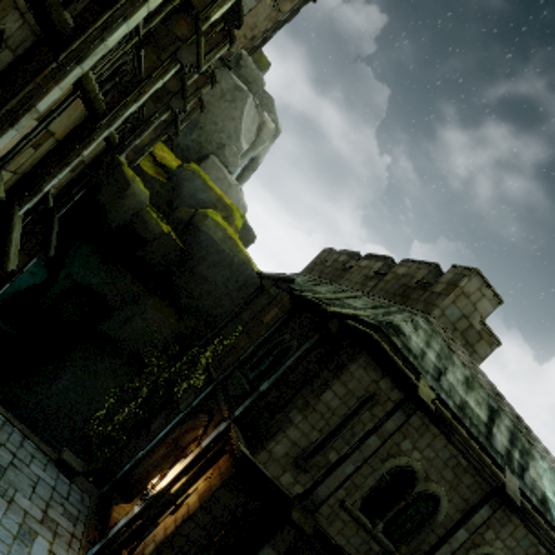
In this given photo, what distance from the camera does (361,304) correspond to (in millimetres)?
18603

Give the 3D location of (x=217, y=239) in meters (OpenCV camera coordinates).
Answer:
(-2.77, -1.67, 26.87)

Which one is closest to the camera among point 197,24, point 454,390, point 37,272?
point 197,24

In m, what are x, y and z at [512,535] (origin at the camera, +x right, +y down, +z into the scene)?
(6.47, 7.16, 15.66)

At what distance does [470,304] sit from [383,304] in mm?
2745

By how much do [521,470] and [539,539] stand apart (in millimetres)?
1951

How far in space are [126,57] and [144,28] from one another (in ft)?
2.85

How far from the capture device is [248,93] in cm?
3479

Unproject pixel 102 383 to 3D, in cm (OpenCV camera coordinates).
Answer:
(-728, 445, 2386)

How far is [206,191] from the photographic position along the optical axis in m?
28.5

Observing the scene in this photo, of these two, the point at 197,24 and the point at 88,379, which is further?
the point at 88,379

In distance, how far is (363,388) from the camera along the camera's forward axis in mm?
14462

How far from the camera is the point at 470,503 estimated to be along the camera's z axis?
15.3 m

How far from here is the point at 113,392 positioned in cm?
2361

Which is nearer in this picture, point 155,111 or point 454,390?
point 454,390

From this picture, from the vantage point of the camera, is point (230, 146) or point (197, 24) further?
point (230, 146)

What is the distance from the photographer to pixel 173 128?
2618cm

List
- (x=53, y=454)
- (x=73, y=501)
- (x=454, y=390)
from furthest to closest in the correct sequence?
(x=53, y=454) > (x=73, y=501) > (x=454, y=390)

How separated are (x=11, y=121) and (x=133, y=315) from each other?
1732 cm

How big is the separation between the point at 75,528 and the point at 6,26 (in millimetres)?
14186

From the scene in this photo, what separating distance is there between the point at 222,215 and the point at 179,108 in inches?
335

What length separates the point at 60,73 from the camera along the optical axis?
8.50 metres

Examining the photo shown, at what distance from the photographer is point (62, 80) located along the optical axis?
8552mm
